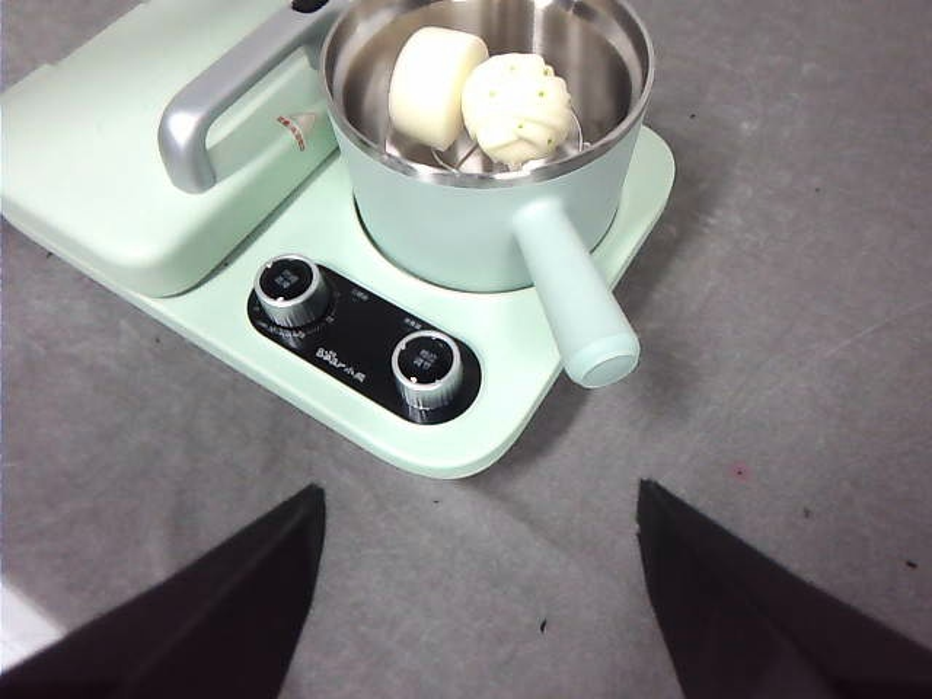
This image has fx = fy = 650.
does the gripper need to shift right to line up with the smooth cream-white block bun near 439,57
no
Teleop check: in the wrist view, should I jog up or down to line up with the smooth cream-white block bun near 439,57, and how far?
Around 88 mm up, I think.
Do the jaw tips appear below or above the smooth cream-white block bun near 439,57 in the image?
The jaw tips appear below the smooth cream-white block bun near 439,57 in the image.
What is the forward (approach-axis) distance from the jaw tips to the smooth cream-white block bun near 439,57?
That'd be 255 mm.
